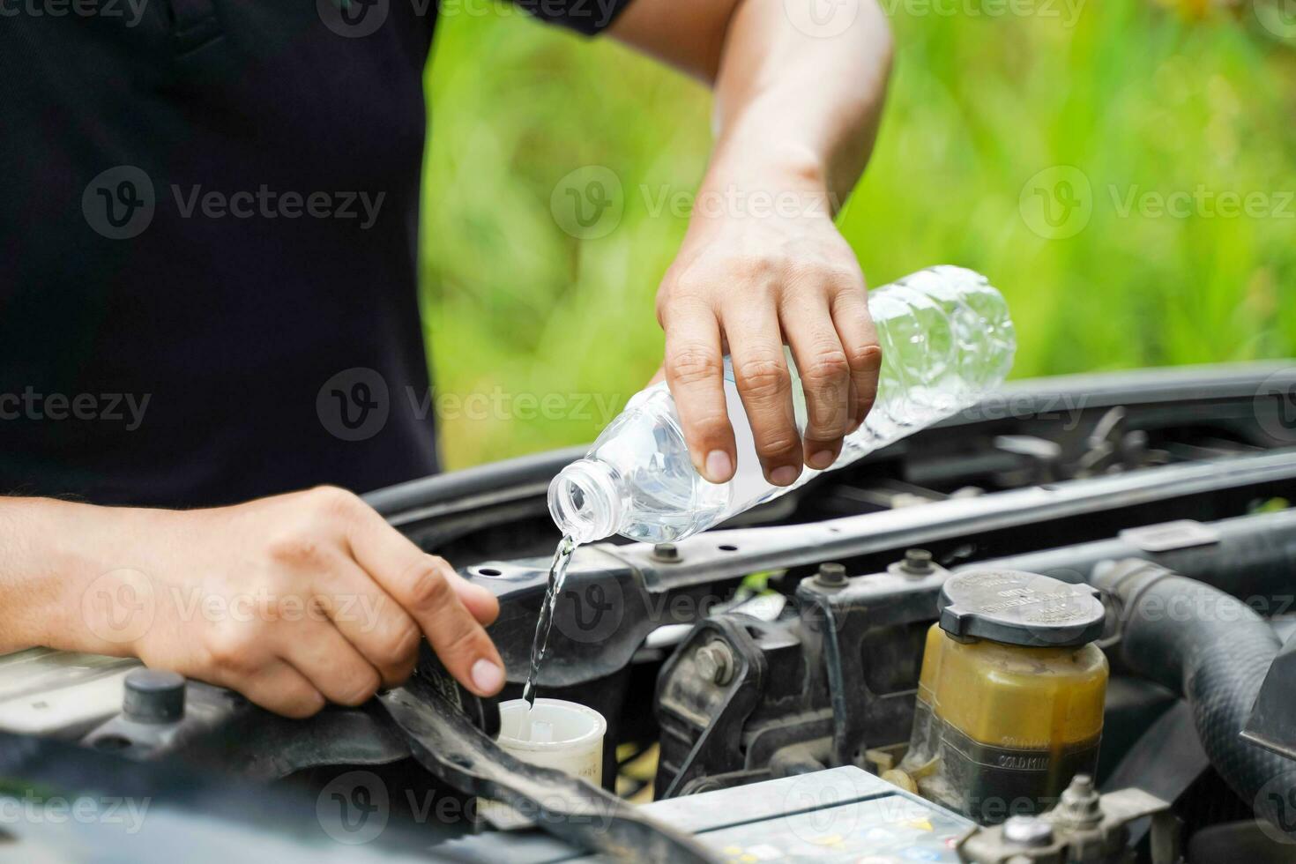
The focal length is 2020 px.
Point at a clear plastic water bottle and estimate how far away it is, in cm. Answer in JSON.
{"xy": [912, 394], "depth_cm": 104.7}
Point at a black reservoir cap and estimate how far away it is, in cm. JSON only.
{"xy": [1020, 609], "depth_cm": 71.8}
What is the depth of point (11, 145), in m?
0.847
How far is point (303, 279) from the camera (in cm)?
95.9
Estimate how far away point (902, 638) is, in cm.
79.7
